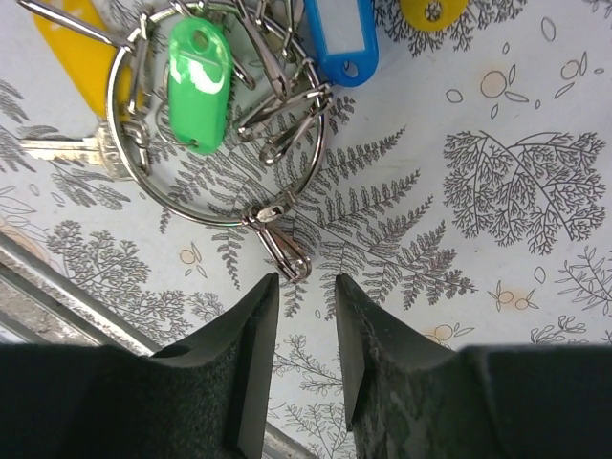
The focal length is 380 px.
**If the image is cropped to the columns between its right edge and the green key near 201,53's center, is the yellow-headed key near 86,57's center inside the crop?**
no

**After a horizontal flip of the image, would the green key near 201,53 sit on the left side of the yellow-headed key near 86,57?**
yes

